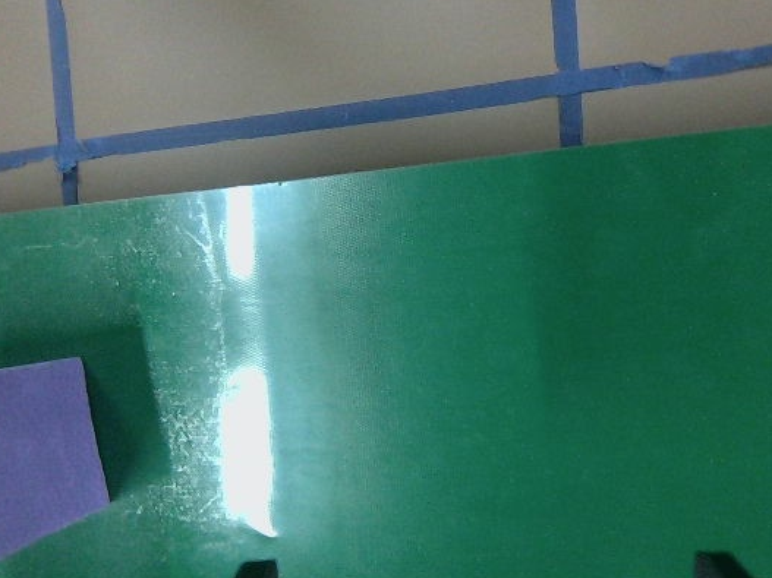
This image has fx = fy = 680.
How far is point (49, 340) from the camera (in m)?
0.27
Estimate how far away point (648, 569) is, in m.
0.23
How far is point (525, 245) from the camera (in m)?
0.23
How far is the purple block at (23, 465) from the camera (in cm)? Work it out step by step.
Actual size ≈ 6.2 cm
Edge pixels: (9, 367), (35, 541)
Size in pixels = sqrt((35 - 9)^2 + (541 - 367)^2) = 176 px
Depth = focal length * actual size / size in pixels = 680 * 6.2 / 176 = 24.0 cm
